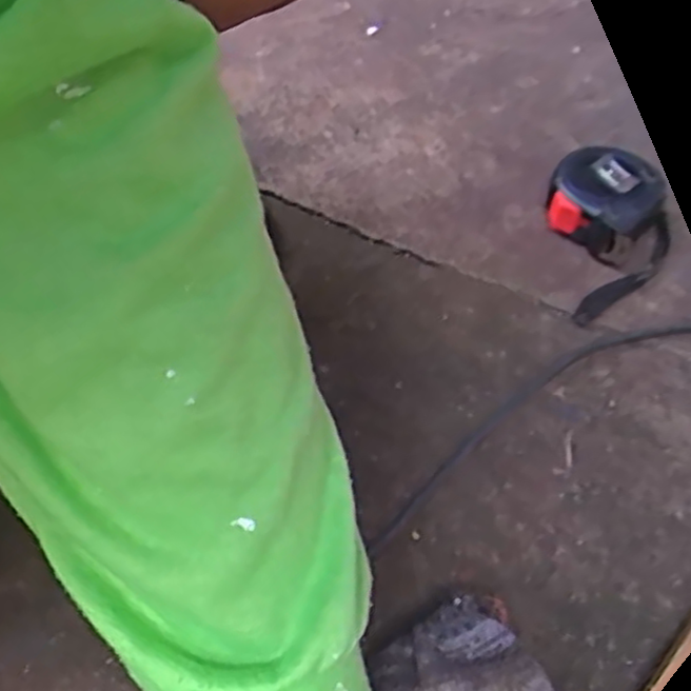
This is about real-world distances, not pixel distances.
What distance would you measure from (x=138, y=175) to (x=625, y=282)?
1.320ft

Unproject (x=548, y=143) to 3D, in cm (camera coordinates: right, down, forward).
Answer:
(16.6, -16.5, 59.8)

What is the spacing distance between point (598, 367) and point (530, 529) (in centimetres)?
12.1

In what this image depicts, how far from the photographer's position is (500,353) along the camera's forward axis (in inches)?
17.83

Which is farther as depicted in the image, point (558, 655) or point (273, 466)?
point (558, 655)

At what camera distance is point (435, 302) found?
18.75 inches

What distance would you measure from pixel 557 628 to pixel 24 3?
0.337 meters

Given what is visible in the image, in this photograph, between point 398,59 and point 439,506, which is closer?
point 439,506

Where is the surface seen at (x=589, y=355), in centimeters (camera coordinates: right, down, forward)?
(15.1, 0.6, 45.4)

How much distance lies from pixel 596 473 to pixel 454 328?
12.3cm

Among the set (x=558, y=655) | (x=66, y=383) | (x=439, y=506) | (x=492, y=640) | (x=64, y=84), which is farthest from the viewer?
(x=439, y=506)

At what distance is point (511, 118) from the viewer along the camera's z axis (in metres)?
0.587

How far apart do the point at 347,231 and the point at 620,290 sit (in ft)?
0.628

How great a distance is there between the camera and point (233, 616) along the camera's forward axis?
8.05 inches

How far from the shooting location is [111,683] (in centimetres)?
33.0

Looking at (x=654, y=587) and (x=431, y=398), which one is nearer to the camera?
(x=654, y=587)

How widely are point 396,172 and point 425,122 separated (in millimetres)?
65

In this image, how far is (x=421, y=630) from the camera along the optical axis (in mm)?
313

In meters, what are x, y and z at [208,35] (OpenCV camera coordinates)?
(-0.033, -0.074, 0.175)

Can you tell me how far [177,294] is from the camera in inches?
7.32

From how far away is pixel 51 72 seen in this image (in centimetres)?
16.4

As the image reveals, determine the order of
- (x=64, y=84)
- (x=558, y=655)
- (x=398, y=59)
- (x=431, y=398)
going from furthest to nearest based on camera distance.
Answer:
(x=398, y=59) → (x=431, y=398) → (x=558, y=655) → (x=64, y=84)

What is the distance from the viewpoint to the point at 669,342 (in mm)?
466
